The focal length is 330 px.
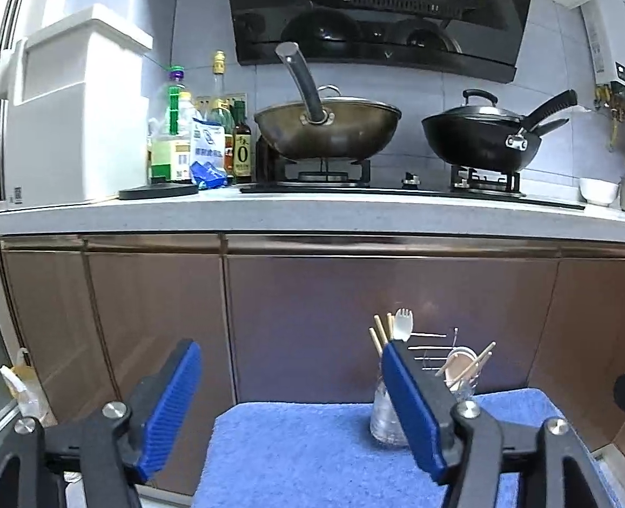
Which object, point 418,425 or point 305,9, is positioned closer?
point 418,425

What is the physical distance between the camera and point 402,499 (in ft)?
1.072

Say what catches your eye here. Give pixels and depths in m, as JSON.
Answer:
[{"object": "holder", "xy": [385, 415], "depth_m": 0.416}]

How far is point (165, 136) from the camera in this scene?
606 mm

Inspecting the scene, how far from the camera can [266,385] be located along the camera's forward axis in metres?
0.525

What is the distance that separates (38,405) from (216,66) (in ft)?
3.229

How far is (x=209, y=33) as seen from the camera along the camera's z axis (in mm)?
870

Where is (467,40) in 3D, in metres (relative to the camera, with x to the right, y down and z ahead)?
(0.475, -0.634, 0.761)

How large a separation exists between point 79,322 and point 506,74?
1334 mm

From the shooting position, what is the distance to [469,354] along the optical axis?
40.3 centimetres

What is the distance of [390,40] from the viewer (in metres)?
0.799

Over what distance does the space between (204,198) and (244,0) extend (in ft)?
2.123

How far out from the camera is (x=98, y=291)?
0.485 metres

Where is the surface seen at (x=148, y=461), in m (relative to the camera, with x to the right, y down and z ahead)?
(-0.039, 0.050, 0.061)

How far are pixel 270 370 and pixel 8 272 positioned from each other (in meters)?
0.595

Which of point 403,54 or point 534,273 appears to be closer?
point 534,273

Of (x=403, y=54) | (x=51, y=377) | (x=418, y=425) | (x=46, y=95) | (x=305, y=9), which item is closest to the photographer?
(x=418, y=425)

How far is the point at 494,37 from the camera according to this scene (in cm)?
73.0
